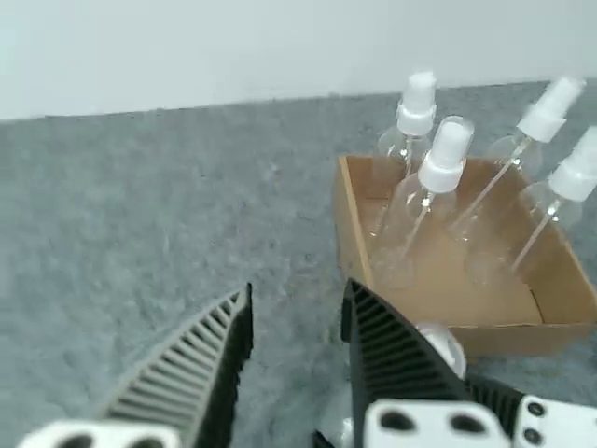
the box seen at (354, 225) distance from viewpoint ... 12.8 inches.
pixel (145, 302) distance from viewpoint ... 13.0 inches.
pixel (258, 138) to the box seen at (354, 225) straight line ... 8.4 inches.
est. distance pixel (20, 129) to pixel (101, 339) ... 11.8 inches.
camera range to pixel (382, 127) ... 20.2 inches.
